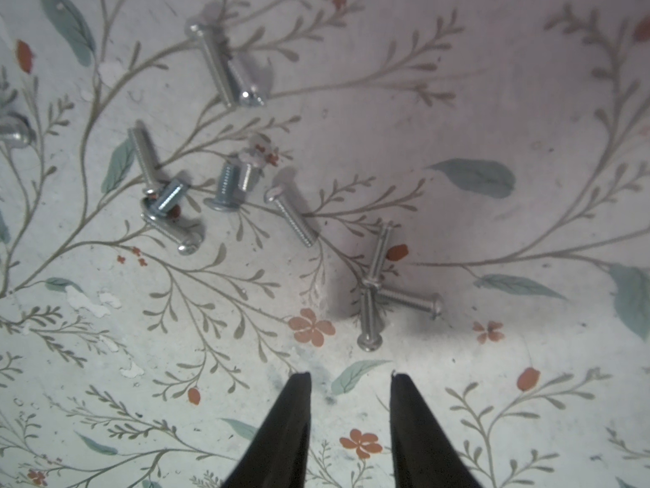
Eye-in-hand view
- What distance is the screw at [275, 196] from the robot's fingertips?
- Approximately 66 mm
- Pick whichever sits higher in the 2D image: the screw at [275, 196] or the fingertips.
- The screw at [275, 196]
